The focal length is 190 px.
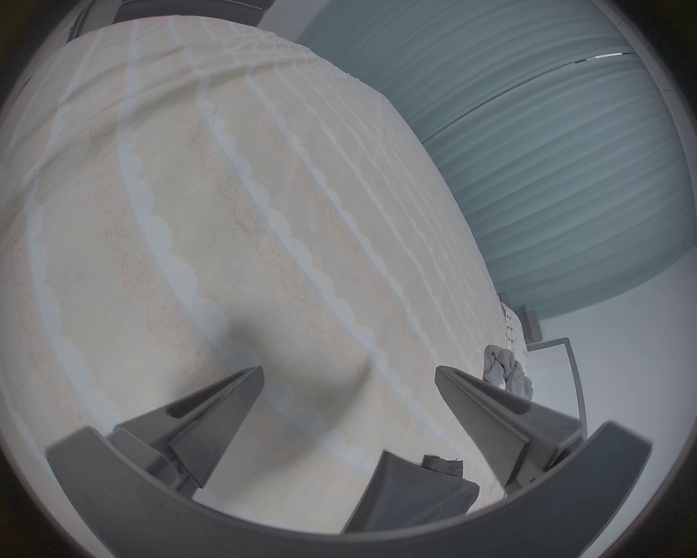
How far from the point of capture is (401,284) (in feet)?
0.730

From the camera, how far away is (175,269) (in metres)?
0.080

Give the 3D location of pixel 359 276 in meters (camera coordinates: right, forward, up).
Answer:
(0.012, 0.177, 0.003)

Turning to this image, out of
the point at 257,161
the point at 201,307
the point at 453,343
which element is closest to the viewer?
the point at 201,307

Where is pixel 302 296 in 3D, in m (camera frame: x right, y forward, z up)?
(-0.031, 0.131, -0.012)

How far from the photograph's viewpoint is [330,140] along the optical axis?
8.66 inches

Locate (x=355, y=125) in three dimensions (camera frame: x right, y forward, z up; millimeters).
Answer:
(16, 297, 290)

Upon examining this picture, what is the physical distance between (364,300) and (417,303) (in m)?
0.099

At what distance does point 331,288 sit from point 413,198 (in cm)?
31.5

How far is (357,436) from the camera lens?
4.76 inches

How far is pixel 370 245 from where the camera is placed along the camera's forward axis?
0.668ft

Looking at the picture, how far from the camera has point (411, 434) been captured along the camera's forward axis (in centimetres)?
15.9

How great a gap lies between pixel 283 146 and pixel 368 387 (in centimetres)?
23.7

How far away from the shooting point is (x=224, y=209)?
10.8 centimetres

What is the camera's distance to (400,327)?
19.6 centimetres

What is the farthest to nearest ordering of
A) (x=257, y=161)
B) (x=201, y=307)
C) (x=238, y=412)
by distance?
(x=257, y=161) > (x=201, y=307) > (x=238, y=412)

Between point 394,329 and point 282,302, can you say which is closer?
point 282,302

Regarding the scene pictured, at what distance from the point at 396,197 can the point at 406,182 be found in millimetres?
111

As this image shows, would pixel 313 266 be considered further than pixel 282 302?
Yes

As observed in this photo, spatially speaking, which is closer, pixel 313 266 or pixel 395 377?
pixel 313 266

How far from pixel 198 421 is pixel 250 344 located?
2.29 inches

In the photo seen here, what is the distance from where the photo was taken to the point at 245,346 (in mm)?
95

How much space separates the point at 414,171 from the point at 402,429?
0.563 meters
